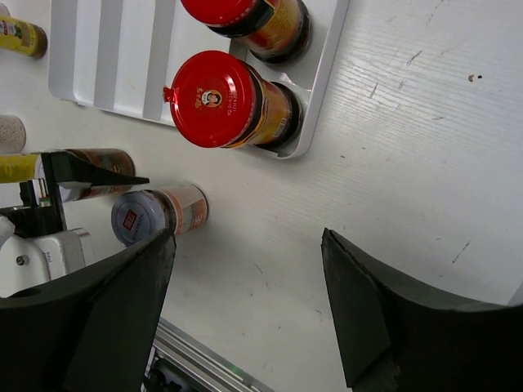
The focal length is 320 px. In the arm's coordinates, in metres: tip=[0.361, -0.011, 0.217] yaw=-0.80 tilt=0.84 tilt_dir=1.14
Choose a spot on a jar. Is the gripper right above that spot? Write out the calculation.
Jar: pixel (155, 214)
Spot straight below the gripper: (327, 195)
Offset right in the image ≈ -0.148 m
Offset up in the image ≈ -0.018 m
Image right, in the arm's axes = (cos(yaw), sin(yaw)) = (cos(-0.80), sin(-0.80)) = (0.697, -0.717)
Image up, in the arm's axes = (-sin(yaw), cos(yaw)) = (0.717, 0.697)
Move = offset right · image right + offset up · image up = -0.148 · (0.697, -0.717) + (-0.018) · (0.717, 0.697) = (-0.116, 0.094) m
Goal = tip + move = (0.361, -0.011) + (-0.116, 0.094) = (0.245, 0.083) m
Distance to move = √((-0.116)² + 0.094²) = 0.149 m
Lined up (within 0.02 m)? 0.149 ≥ 0.02, so no
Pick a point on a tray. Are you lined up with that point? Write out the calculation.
Tray: pixel (123, 57)
Spot straight below the gripper: (327, 195)
Offset right in the image ≈ -0.262 m
Offset up in the image ≈ 0.165 m
Image right, in the arm's axes = (cos(yaw), sin(yaw)) = (cos(-0.80), sin(-0.80)) = (0.697, -0.717)
Image up, in the arm's axes = (-sin(yaw), cos(yaw)) = (0.717, 0.697)
Move = offset right · image right + offset up · image up = -0.262 · (0.697, -0.717) + 0.165 · (0.717, 0.697) = (-0.064, 0.303) m
Goal = tip + move = (0.361, -0.011) + (-0.064, 0.303) = (0.297, 0.292) m
Distance to move = √((-0.064)² + 0.303²) = 0.310 m
Lined up (within 0.02 m)? 0.310 ≥ 0.02, so no
